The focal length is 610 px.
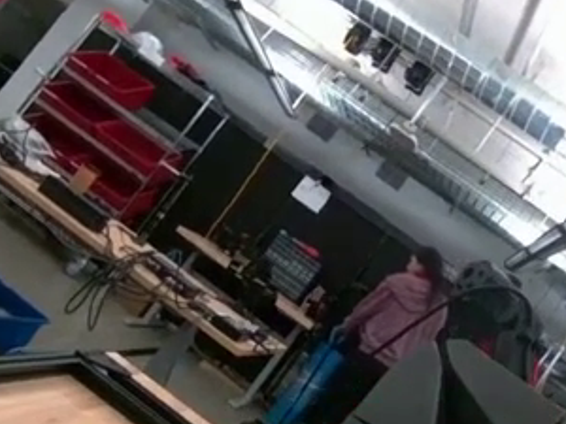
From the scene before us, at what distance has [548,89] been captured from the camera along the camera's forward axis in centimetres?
373.1

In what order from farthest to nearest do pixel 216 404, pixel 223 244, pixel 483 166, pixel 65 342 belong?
pixel 223 244, pixel 483 166, pixel 216 404, pixel 65 342

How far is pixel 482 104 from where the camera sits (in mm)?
4437

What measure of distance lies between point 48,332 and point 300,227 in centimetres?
231.8

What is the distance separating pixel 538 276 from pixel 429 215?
3.357 feet

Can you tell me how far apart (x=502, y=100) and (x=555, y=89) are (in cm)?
33.9

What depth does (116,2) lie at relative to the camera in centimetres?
554.7

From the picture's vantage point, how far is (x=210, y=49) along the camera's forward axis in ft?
18.011

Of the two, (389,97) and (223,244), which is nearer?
(389,97)

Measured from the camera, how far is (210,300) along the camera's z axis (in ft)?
7.923

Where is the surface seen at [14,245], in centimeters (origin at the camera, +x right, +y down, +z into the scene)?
(-163.9, 22.4, 410.7)

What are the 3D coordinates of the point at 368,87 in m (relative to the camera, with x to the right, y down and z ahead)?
(0.670, -0.950, 4.737)

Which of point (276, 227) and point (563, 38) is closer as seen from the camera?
point (563, 38)

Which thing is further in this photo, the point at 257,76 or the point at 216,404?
the point at 257,76

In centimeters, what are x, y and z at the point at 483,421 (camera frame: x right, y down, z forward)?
(2.6, 2.7, 7.3)

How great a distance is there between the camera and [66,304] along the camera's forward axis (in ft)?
12.048

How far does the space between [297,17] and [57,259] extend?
2462mm

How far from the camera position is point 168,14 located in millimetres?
5571

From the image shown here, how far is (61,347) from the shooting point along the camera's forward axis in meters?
3.177

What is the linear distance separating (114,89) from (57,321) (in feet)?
7.774

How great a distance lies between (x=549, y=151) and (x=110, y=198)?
331.5 cm

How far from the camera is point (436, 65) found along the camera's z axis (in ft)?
13.450

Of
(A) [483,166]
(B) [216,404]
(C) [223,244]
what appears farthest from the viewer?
(C) [223,244]
